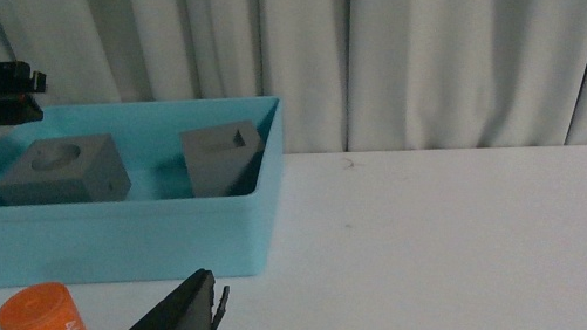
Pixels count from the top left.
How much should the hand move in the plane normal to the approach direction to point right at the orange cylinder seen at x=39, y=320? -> left by 0.226 metres; down by 0.187 metres
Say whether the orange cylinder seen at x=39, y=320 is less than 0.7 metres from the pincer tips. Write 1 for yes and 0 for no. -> 1
